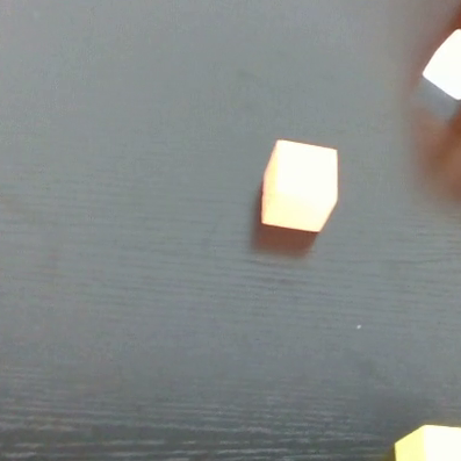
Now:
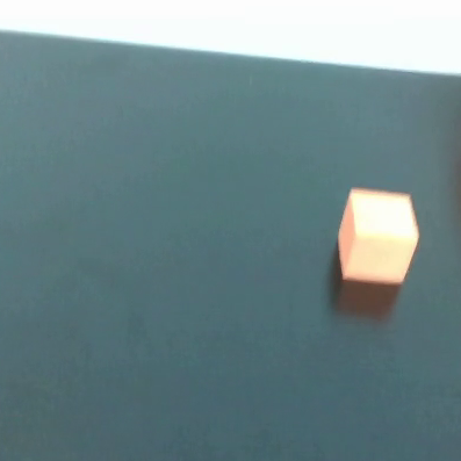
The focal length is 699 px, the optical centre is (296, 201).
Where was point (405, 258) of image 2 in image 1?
[324, 212]
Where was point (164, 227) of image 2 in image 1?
[89, 152]
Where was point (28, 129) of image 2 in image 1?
out of view
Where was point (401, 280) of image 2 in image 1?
[319, 229]
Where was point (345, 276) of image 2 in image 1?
[264, 222]
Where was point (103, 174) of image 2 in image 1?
[30, 83]
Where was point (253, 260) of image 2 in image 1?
[176, 197]
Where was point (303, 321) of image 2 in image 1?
[217, 268]
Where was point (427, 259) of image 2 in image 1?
[350, 204]
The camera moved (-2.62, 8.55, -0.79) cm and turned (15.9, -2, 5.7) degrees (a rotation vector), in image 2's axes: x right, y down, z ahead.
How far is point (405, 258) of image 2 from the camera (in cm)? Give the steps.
In image 1: (324, 212)
Lens distortion: small
Corrected for the turn = (324, 212) rotated by (-15.9, 2, -5.7) degrees = (361, 408)
Shift in y = 408 - 258 = 150 px
Pixels from centre = 408 - 201 = 207 px
Depth = (focal length * move down - pixels from centre * move ahead) / shift = (699 * 8.55 - 207 * (-0.79)) / 150 = (5976.45 - (-163.53)) / 150 = 6139.98 / 150 = 40.9 cm
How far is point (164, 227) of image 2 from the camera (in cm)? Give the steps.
In image 1: (89, 152)
Lens distortion: small
Corrected for the turn = (89, 152) rotated by (-15.9, 2, -5.7) degrees = (117, 368)
Shift in y = 368 - 227 = 141 px
Pixels from centre = 368 - 201 = 167 px
Depth = (focal length * move down - pixels from centre * move ahead) / shift = (699 * 8.55 - 167 * (-0.79)) / 141 = (5976.45 - (-131.93)) / 141 = 6108.38 / 141 = 43.3 cm
